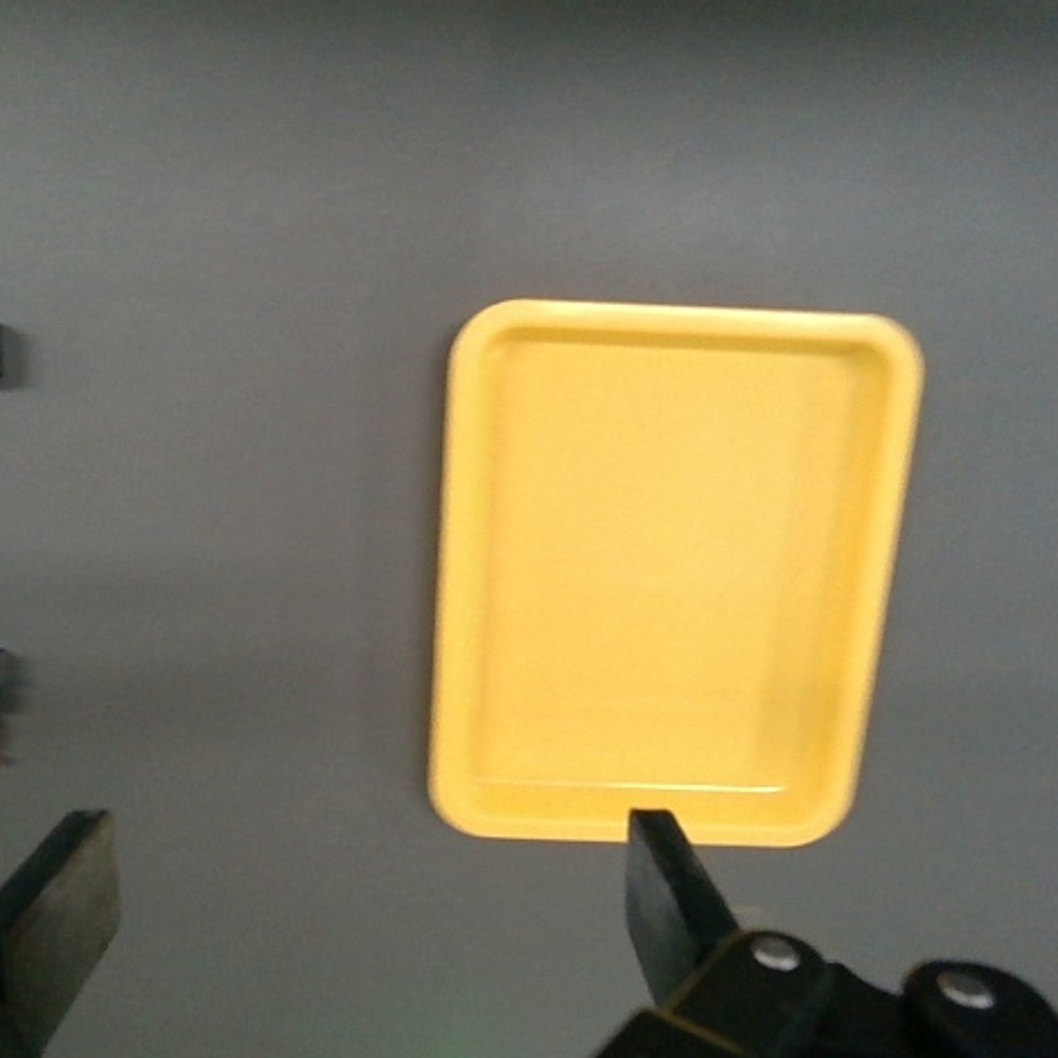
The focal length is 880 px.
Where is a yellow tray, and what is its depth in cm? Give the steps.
Location: (675, 578)
Edges: (439, 565), (890, 586)
Span in pixels = √((890 - 439)² + (586 - 565)²) = 451 px
Physical span ≈ 27.0 cm
Depth = focal length · physical span / span in pixels = 880 · 27.0 / 451 = 52.7 cm
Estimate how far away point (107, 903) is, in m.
0.147
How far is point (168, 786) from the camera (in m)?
0.585
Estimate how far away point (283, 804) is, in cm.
58.7
